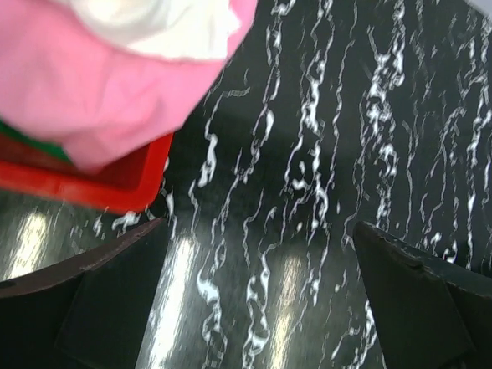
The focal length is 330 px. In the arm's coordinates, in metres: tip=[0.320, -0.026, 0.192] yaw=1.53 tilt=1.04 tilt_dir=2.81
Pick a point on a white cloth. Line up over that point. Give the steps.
White cloth: pixel (169, 19)
Spot straight below the gripper: (178, 221)
Error right in the picture ≈ -0.036 m
Error up in the picture ≈ 0.123 m
Picture right, in the arm's axes = (cos(yaw), sin(yaw)) = (cos(1.53), sin(1.53)) = (0.041, 0.999)
Picture up, in the arm's axes = (-sin(yaw), cos(yaw)) = (-0.999, 0.041)
Move = error right × picture right + error up × picture up = -0.036 × (0.041, 0.999) + 0.123 × (-0.999, 0.041) = (-0.124, -0.031) m
New position = tip + move = (0.320, -0.026) + (-0.124, -0.031) = (0.196, -0.057) m
Distance to move = √((-0.124)² + (-0.031)²) = 0.128 m
Lined up to begin with (within 0.02 m)? 0.128 ≥ 0.02, so no
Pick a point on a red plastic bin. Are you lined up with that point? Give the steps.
Red plastic bin: pixel (125, 187)
Spot straight below the gripper: (178, 221)
Error right in the picture ≈ -0.051 m
Error up in the picture ≈ 0.025 m
Picture right, in the arm's axes = (cos(yaw), sin(yaw)) = (cos(1.53), sin(1.53)) = (0.041, 0.999)
Picture up, in the arm's axes = (-sin(yaw), cos(yaw)) = (-0.999, 0.041)
Move = error right × picture right + error up × picture up = -0.051 × (0.041, 0.999) + 0.025 × (-0.999, 0.041) = (-0.027, -0.050) m
New position = tip + move = (0.320, -0.026) + (-0.027, -0.050) = (0.293, -0.076) m
Distance to move = √((-0.027)² + (-0.050)²) = 0.057 m
Lined up (within 0.02 m)? 0.057 ≥ 0.02, so no
